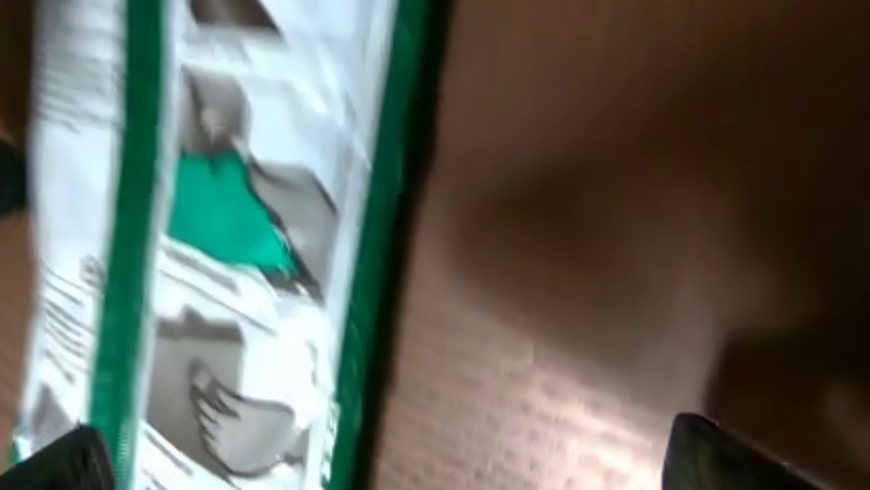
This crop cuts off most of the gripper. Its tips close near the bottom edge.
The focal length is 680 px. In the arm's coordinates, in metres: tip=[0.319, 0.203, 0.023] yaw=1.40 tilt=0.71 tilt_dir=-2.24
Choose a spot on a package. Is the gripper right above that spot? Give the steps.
Package: at (236, 173)
Where the gripper would land: (500, 406)
Gap right in the image ~ -0.054 m
Gap up in the image ~ 0.041 m
Image right, in the arm's axes = (cos(yaw), sin(yaw)) = (cos(1.40), sin(1.40)) = (0.170, 0.985)
Image up, in the arm's axes = (-sin(yaw), cos(yaw)) = (-0.985, 0.170)
Move = gap right * image right + gap up * image up = -0.054 * (0.170, 0.985) + 0.041 * (-0.985, 0.170) = (-0.050, -0.046) m
Target = tip + move = (0.319, 0.203) + (-0.050, -0.046) = (0.269, 0.157) m
Distance to move = sqrt((-0.050)**2 + (-0.046)**2) = 0.068 m
Lined up (within 0.02 m)? 0.068 >= 0.02, so no
